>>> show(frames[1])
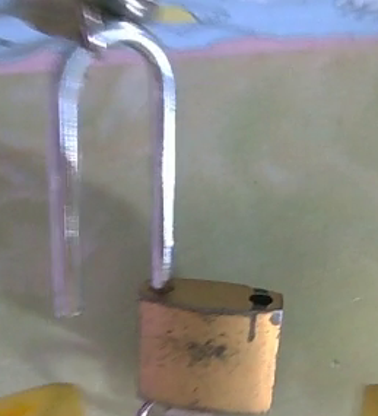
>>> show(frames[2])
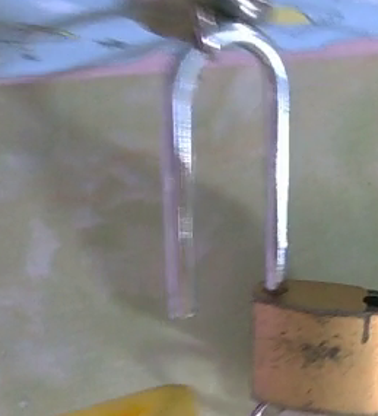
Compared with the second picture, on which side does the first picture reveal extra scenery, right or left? right
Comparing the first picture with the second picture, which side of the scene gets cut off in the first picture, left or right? left
